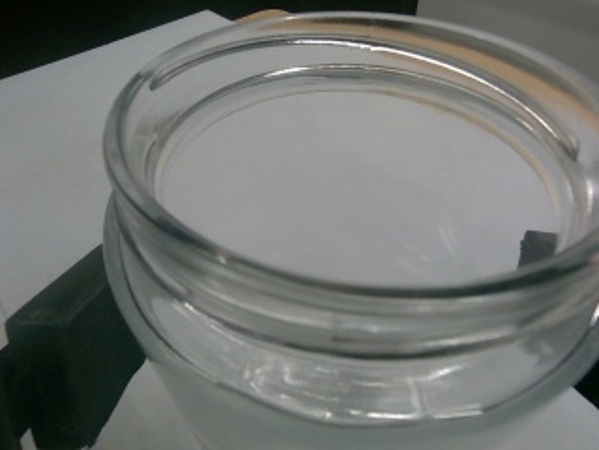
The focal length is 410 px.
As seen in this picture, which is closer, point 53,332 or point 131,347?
point 53,332

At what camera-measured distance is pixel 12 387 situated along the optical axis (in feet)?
0.191

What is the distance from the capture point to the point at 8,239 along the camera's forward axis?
0.238 m

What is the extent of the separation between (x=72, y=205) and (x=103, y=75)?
0.563ft

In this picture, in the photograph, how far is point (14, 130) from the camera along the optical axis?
1.030ft

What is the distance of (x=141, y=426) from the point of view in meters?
0.165

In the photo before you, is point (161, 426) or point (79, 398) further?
point (161, 426)

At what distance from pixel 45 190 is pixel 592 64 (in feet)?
5.622

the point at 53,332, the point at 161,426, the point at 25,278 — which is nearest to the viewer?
the point at 53,332

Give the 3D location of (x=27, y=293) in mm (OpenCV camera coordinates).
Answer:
(-142, 36, 211)

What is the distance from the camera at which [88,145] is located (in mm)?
300

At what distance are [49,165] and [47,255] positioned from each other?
0.088m

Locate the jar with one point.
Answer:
(375, 233)

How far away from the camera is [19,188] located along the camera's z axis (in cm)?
26.8

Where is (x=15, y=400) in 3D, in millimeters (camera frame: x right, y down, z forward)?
(-41, 25, 58)

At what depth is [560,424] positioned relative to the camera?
0.161 m

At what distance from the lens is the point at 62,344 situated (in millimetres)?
61
